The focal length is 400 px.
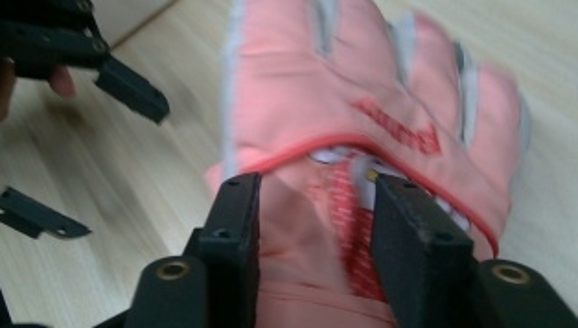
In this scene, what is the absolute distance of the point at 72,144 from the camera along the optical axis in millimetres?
258

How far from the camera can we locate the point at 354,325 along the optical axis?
9.3 cm

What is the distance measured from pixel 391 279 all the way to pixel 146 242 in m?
0.160

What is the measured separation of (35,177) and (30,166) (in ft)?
0.038

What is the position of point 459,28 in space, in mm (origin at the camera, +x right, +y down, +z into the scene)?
(93, -74, 222)

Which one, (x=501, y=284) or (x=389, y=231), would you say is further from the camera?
(x=389, y=231)

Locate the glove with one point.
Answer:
(367, 118)

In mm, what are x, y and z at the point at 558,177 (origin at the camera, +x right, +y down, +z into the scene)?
(119, 6, 178)

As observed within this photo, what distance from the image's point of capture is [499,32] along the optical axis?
0.215 metres

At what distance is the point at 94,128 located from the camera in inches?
10.18

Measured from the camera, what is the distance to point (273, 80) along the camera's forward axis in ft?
0.538

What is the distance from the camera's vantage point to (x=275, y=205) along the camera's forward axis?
12.6 centimetres

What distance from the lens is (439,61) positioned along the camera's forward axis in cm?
18.4

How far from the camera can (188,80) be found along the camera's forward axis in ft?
0.837

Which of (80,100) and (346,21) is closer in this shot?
(346,21)

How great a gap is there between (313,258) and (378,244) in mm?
20

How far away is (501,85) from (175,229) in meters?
0.175

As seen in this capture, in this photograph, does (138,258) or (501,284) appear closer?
(501,284)
